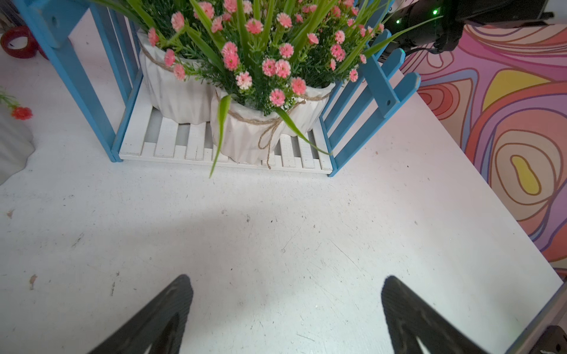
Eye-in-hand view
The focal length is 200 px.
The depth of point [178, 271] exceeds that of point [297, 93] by 2.4 inches.
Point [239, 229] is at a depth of 9.2 inches.
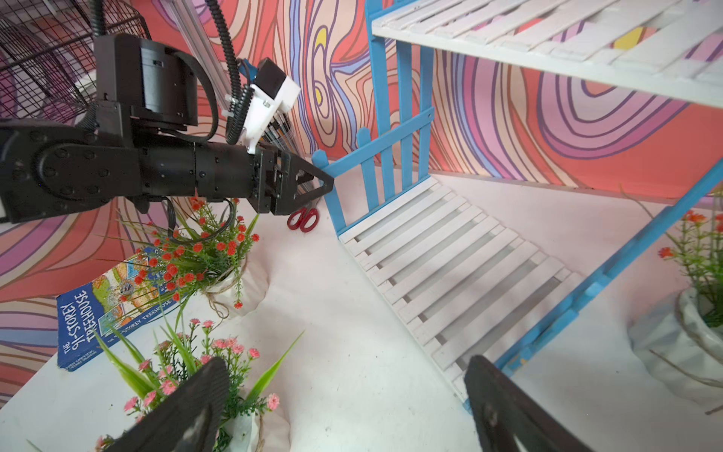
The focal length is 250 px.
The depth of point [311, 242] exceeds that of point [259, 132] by 7.4 inches.
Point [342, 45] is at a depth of 18.8 inches.
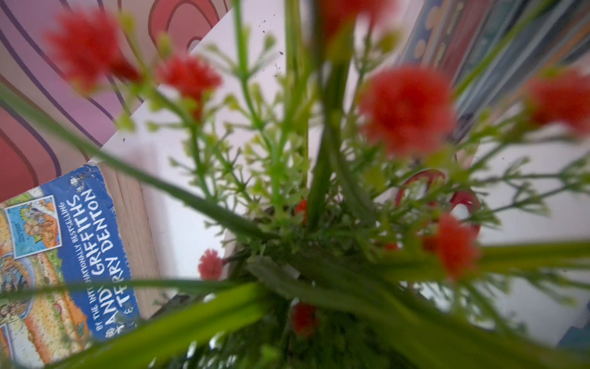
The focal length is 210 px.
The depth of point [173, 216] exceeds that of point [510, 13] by 4.6 inches.
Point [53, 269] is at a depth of 6.1 inches.
